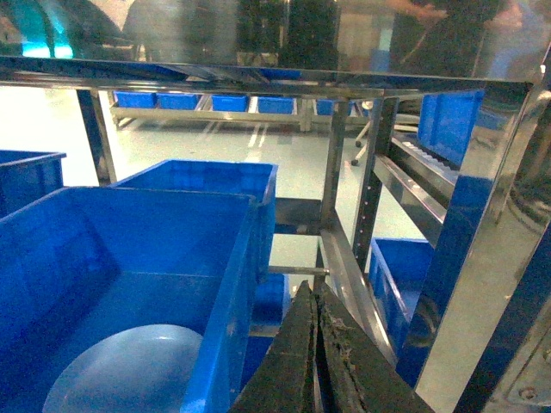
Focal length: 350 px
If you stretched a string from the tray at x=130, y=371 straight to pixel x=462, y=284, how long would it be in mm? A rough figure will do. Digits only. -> 405
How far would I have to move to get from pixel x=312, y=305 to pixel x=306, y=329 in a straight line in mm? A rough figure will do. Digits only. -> 9
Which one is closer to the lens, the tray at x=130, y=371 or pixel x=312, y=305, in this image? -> pixel x=312, y=305
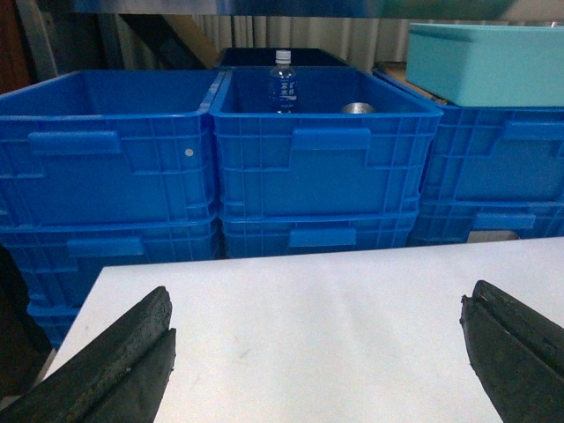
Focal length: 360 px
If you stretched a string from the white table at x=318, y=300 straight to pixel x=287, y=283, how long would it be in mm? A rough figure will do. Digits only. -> 51
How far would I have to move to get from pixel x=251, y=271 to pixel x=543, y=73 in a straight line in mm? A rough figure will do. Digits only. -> 492
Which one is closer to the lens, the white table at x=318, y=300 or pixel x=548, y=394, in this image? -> pixel x=548, y=394
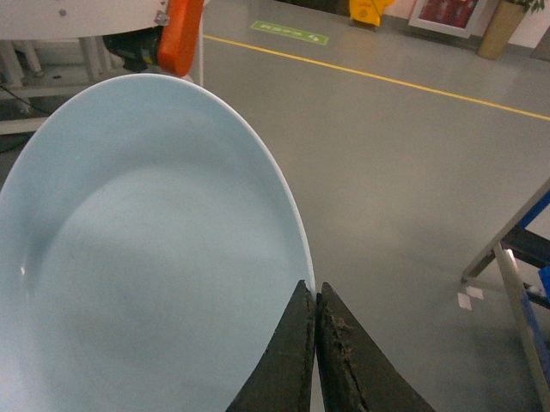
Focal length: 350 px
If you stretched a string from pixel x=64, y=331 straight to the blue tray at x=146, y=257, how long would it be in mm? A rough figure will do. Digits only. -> 55
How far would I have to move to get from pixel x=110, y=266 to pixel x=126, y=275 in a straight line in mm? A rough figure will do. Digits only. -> 11
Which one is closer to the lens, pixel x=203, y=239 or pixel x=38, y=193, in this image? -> pixel x=203, y=239
